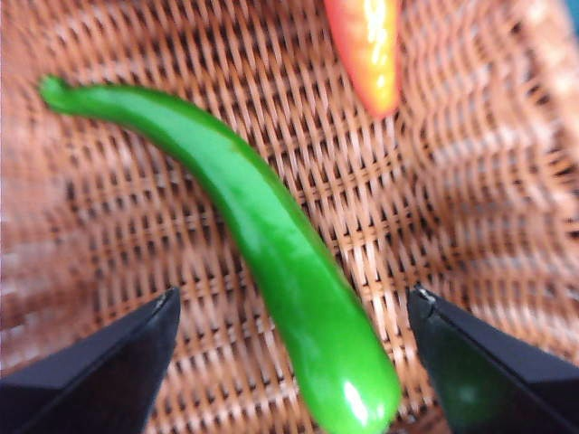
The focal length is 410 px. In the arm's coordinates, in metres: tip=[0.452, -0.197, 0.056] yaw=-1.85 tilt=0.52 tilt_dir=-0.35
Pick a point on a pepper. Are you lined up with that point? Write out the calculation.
Pepper: pixel (261, 231)
Spot straight below the gripper: (296, 300)
Error right in the picture ≈ -0.010 m
Error up in the picture ≈ 0.022 m
Picture right, in the arm's axes = (cos(yaw), sin(yaw)) = (cos(-1.85), sin(-1.85)) = (-0.276, -0.961)
Picture up, in the arm's axes = (-sin(yaw), cos(yaw)) = (0.961, -0.276)
Move = error right × picture right + error up × picture up = -0.010 × (-0.276, -0.961) + 0.022 × (0.961, -0.276) = (0.024, 0.004) m
Target = tip + move = (0.452, -0.197) + (0.024, 0.004) = (0.476, -0.193) m
Distance to move = √(0.024² + 0.004²) = 0.024 m
Lined up (within 0.02 m)? 0.024 ≥ 0.02, so no
